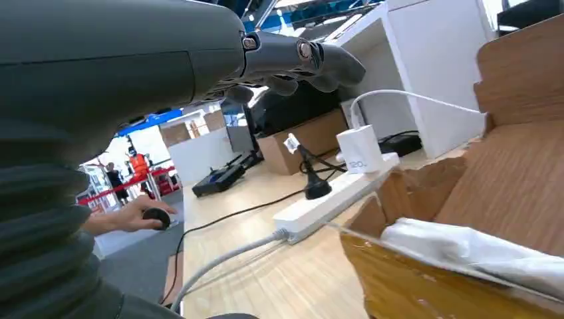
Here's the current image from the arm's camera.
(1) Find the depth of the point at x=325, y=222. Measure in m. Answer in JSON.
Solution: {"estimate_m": 0.365}
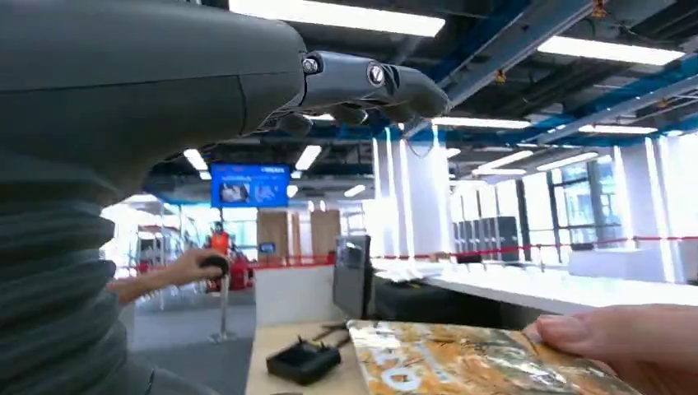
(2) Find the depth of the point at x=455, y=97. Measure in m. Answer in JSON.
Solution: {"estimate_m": 3.318}
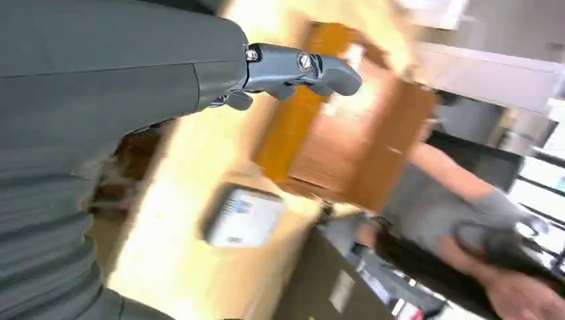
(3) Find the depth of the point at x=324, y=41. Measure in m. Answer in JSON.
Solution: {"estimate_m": 0.382}
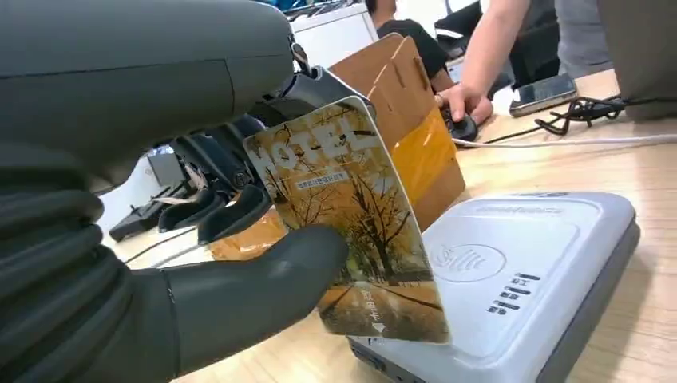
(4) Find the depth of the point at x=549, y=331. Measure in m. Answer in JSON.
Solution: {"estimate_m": 0.138}
